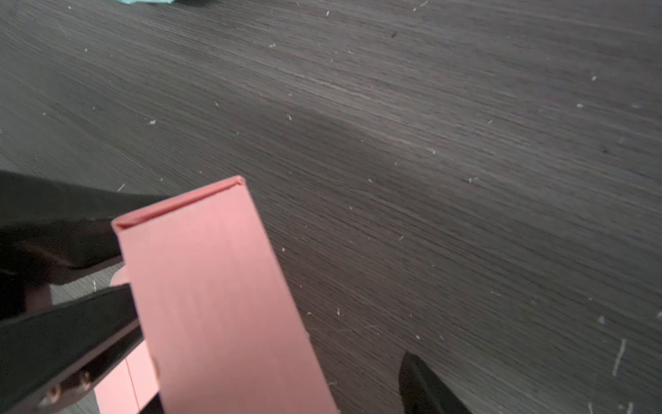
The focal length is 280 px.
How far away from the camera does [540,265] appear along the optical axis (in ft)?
0.487

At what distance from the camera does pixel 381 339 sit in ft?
0.529

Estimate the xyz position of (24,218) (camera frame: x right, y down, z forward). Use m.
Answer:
(-0.084, 0.003, 0.068)

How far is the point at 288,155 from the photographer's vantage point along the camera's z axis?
0.187 meters

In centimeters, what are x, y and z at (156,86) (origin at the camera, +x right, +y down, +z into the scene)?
(-14.7, -9.4, 22.1)

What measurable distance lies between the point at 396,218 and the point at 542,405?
0.107 metres

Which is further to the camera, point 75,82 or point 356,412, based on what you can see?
point 75,82

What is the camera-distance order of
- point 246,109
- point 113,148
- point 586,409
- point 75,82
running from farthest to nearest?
point 75,82 > point 113,148 > point 246,109 > point 586,409

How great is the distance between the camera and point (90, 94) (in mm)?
239

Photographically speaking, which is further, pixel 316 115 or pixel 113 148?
pixel 113 148

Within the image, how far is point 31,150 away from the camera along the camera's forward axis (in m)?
0.252

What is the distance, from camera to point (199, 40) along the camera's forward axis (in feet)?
0.706

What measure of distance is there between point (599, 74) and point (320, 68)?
14.9 cm

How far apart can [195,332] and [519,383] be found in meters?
0.159

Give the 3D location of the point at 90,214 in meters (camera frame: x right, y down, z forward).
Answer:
(-0.073, 0.002, 0.078)

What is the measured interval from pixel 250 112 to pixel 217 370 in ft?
0.564

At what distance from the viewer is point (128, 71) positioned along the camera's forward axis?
9.08 inches

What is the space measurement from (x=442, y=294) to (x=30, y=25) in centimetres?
46.6

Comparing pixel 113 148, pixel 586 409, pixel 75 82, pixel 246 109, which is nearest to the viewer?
pixel 586 409

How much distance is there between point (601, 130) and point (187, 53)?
10.72 inches

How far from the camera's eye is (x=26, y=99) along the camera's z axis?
26.2cm

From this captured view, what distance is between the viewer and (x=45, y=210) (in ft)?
0.234
